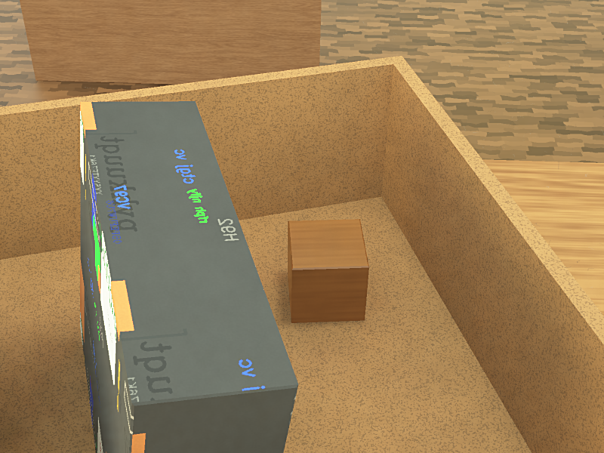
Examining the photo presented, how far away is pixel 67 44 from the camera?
2.380m

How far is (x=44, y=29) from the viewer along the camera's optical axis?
2.352m

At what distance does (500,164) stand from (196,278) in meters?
0.427

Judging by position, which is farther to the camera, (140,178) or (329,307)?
(329,307)

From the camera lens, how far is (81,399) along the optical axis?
52.4 centimetres

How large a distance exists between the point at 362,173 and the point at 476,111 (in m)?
1.774

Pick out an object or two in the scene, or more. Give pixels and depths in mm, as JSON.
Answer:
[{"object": "box", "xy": [172, 293], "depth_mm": 354}]

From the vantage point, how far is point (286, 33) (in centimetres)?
233.8

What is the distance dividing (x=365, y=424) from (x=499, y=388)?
0.281 feet

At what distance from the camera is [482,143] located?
224.1cm

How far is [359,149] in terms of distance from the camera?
64.9 centimetres

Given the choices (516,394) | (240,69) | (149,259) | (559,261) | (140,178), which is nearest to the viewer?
(149,259)

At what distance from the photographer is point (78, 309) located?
1.913 ft

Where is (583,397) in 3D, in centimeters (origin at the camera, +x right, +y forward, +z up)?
(14.0, 43.1, -8.5)

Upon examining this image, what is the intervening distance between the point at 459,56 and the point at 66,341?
2219 mm

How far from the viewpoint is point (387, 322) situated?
577 millimetres

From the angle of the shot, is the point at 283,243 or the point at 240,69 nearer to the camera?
the point at 283,243

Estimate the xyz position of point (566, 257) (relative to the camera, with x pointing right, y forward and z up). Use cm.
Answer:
(19.4, 63.6, -2.2)
